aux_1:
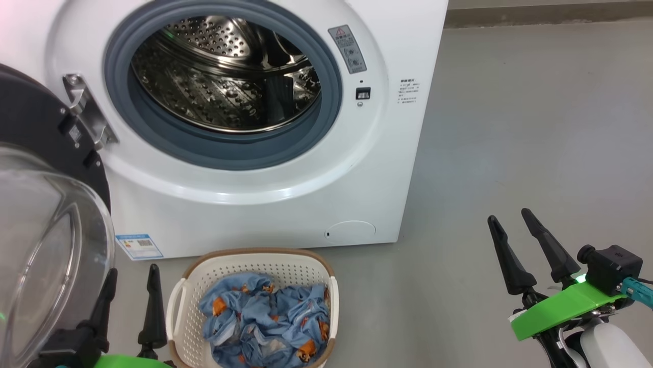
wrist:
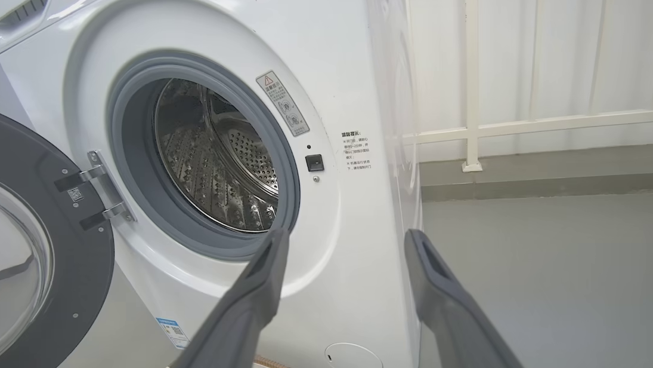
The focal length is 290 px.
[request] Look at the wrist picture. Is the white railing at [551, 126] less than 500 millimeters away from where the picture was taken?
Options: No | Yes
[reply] No
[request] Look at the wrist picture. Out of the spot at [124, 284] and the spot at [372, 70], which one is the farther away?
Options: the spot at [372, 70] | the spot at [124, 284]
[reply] the spot at [124, 284]
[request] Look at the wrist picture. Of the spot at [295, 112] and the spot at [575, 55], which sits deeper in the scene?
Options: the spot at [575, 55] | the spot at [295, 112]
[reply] the spot at [575, 55]
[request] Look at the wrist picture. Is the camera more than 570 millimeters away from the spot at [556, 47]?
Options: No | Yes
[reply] Yes
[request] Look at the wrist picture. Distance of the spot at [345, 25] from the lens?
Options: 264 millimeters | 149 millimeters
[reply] 264 millimeters
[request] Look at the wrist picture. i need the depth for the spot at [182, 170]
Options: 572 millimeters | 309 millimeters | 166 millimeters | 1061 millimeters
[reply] 572 millimeters
